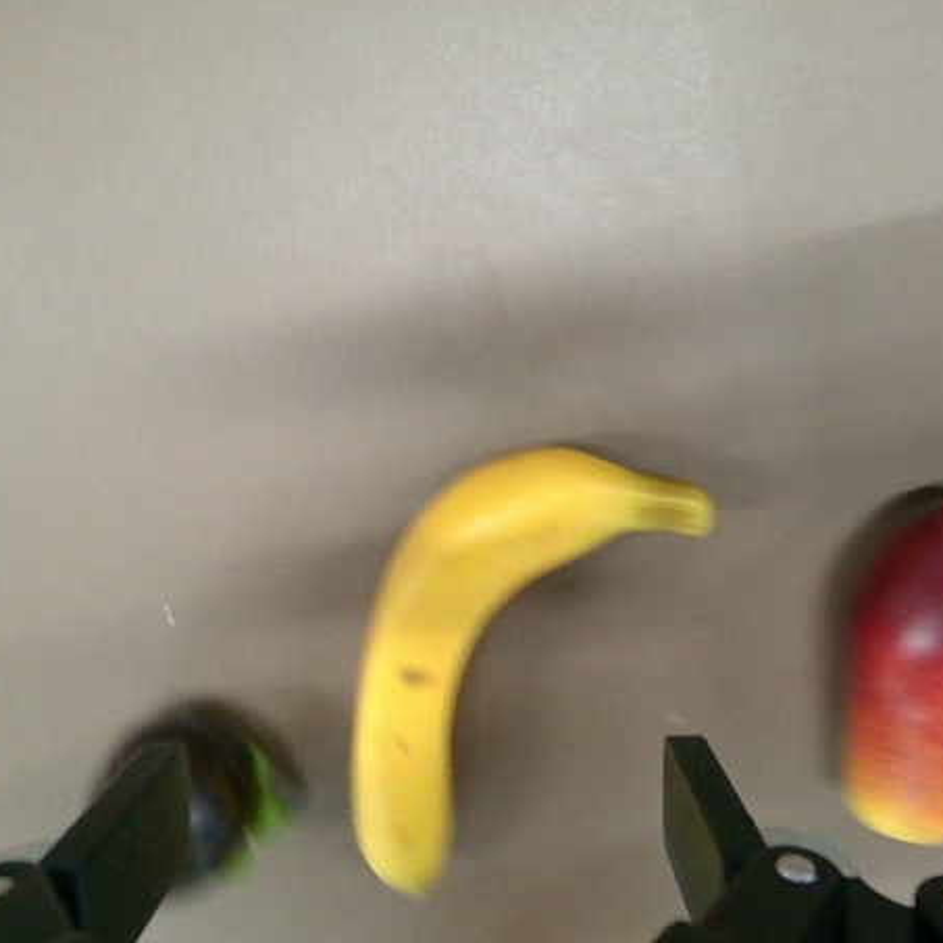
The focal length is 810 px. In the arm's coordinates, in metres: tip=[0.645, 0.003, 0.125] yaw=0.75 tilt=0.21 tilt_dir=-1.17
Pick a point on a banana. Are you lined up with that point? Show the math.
Banana: at (456, 642)
Spot straight below the gripper: (468, 567)
Error right in the picture ≈ -0.005 m
Error up in the picture ≈ -0.027 m
Picture right, in the arm's axes = (cos(yaw), sin(yaw)) = (cos(0.75), sin(0.75)) = (0.732, 0.682)
Picture up, in the arm's axes = (-sin(yaw), cos(yaw)) = (-0.682, 0.732)
Move = error right × picture right + error up × picture up = -0.005 × (0.732, 0.682) + (-0.027) × (-0.682, 0.732) = (0.015, -0.023) m
Target = tip + move = (0.645, 0.003) + (0.015, -0.023) = (0.660, -0.020) m
Length of the move = √(0.015² + (-0.023)²) = 0.027 m
Lined up (within 0.02 m)? 0.027 ≥ 0.02, so no
